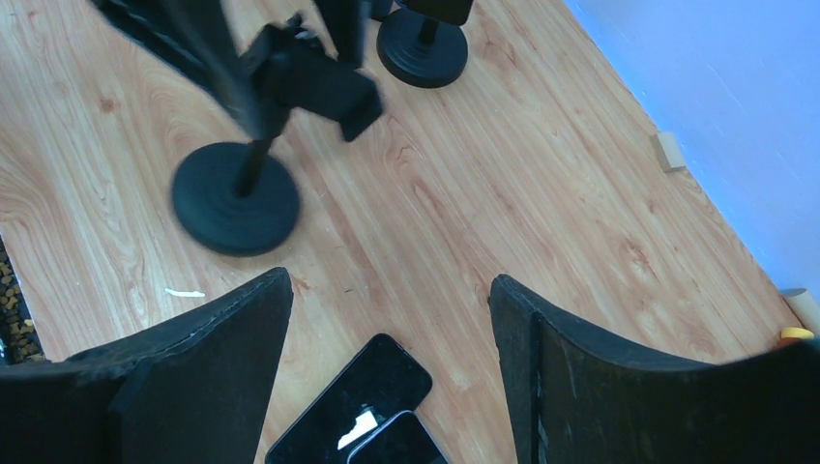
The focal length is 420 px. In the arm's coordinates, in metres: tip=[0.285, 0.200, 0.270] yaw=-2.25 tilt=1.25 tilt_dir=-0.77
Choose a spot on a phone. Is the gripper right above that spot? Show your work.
Phone: at (399, 444)
Going straight down, the gripper lands at: (336, 344)
Error right in the picture ≈ 0.057 m
Error up in the picture ≈ -0.084 m
Picture right, in the arm's axes = (cos(yaw), sin(yaw)) = (cos(-2.25), sin(-2.25)) = (-0.628, -0.778)
Picture up, in the arm's axes = (-sin(yaw), cos(yaw)) = (0.778, -0.628)
Move = error right * picture right + error up * picture up = 0.057 * (-0.628, -0.778) + (-0.084) * (0.778, -0.628) = (-0.101, 0.008) m
Goal = tip + move = (0.285, 0.200) + (-0.101, 0.008) = (0.184, 0.208) m
Length of the move = sqrt((-0.101)^2 + 0.008^2) = 0.101 m
Lined up (within 0.02 m)? 0.101 >= 0.02, so no
